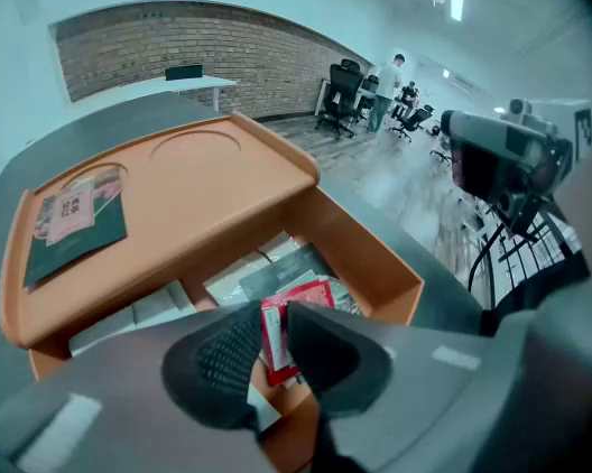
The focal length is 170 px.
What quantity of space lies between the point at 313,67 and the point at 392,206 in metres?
2.38

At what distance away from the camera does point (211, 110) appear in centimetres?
35.6

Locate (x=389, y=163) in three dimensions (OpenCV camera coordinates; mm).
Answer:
(1410, -1053, 2254)

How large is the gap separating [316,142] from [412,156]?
2151 millimetres

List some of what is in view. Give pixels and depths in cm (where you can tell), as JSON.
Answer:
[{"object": "orange tray", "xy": [221, 177], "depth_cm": 11.1}, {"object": "green-and-pink packet", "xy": [75, 222]}, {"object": "red packet", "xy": [312, 295]}]

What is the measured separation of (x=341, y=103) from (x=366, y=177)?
44.36 inches

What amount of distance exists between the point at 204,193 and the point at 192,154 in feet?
0.18

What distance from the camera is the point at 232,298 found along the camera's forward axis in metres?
0.12

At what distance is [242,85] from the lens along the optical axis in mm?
1438

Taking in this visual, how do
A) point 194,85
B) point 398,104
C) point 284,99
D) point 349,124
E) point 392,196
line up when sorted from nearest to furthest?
1. point 194,85
2. point 392,196
3. point 284,99
4. point 349,124
5. point 398,104

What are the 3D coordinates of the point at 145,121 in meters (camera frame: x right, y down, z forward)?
(-0.370, -0.285, 0.267)

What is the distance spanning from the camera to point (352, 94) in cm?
176.4

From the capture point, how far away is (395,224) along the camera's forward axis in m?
0.25

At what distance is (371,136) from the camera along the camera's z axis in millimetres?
2814

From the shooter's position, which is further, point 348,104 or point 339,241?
point 348,104

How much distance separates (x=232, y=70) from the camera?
3.981 ft

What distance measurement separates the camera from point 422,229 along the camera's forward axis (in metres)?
1.54

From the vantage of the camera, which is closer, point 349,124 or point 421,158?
point 349,124
